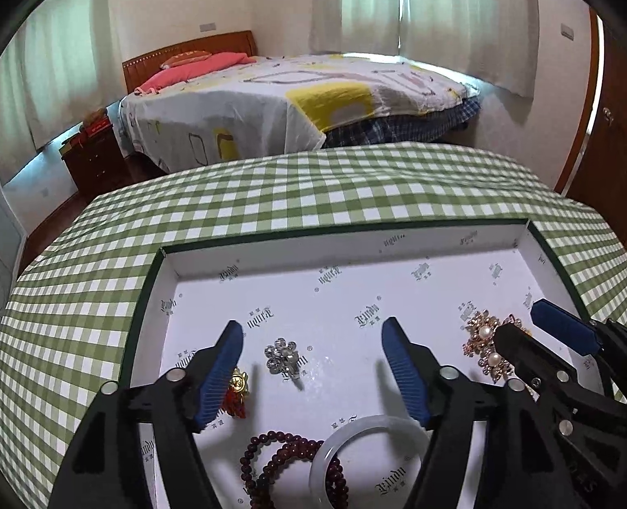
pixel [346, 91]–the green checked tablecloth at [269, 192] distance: 0.313 m.
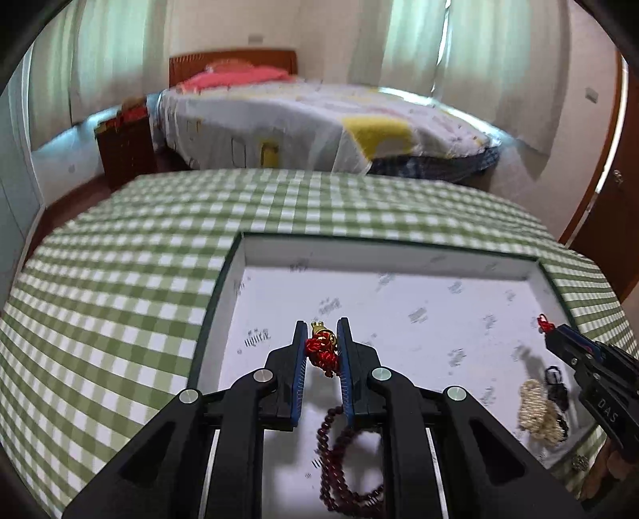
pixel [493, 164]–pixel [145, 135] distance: 2.485 m.
